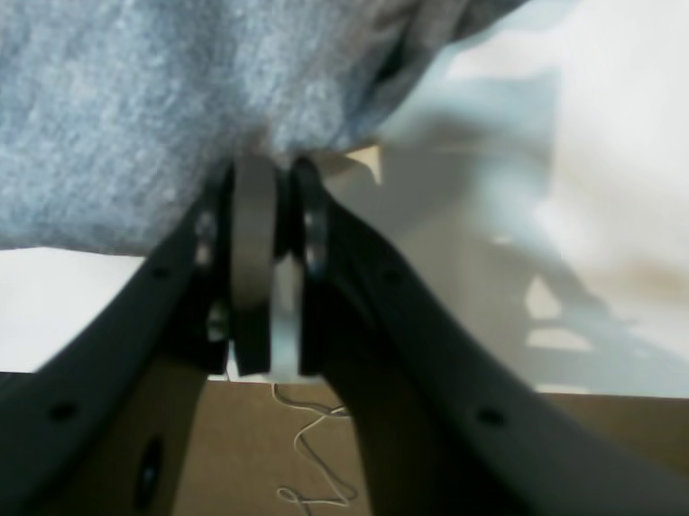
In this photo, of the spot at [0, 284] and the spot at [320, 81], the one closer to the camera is the spot at [320, 81].
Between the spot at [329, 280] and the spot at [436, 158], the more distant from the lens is the spot at [436, 158].
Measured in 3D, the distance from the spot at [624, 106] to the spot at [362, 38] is 63 mm.
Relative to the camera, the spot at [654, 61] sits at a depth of 115 mm.
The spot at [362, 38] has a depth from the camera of 103 mm.
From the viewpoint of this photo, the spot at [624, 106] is 120 mm away.
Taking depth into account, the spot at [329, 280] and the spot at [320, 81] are 48 mm apart.
